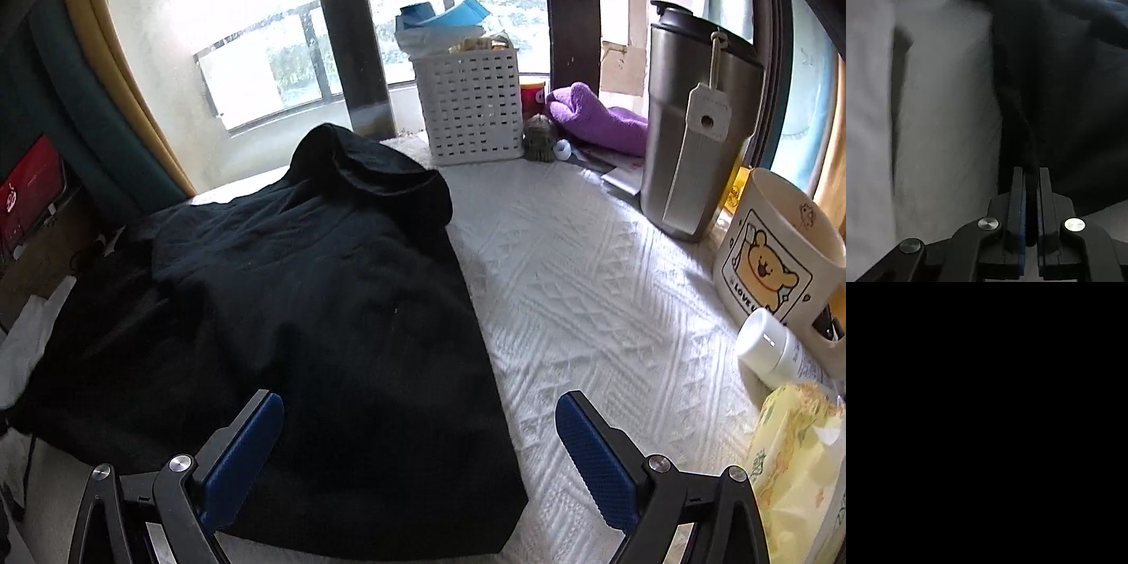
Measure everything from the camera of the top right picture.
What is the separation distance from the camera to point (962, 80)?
0.674ft

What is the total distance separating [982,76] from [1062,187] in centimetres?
11.9

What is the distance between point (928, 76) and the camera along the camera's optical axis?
20.3 cm

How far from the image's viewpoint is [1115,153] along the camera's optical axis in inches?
6.19

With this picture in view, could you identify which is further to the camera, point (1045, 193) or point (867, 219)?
point (867, 219)

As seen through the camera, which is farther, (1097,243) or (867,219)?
(867,219)

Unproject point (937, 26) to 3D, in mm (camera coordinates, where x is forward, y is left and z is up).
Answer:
(246, 57, 120)

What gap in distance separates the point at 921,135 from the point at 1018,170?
84 millimetres

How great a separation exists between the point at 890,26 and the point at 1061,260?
22.4 cm

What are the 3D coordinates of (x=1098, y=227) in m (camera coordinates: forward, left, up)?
(0.072, -0.035, -0.029)

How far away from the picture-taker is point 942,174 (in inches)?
6.21

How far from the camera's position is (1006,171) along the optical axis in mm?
142

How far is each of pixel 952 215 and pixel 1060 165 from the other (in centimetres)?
7.1

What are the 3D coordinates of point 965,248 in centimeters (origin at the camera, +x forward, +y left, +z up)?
(7.1, 0.7, -3.2)

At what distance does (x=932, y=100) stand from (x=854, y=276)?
13.7 cm

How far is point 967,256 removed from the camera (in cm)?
6.8

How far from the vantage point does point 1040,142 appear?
14.7 centimetres

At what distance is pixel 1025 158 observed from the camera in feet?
0.447

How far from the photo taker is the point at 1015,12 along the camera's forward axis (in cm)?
20.2

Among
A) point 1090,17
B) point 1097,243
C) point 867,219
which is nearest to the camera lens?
point 1097,243

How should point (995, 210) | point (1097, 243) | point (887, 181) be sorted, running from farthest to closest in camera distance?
point (887, 181) > point (995, 210) > point (1097, 243)

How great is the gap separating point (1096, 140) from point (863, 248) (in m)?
0.160

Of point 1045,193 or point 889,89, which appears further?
point 889,89
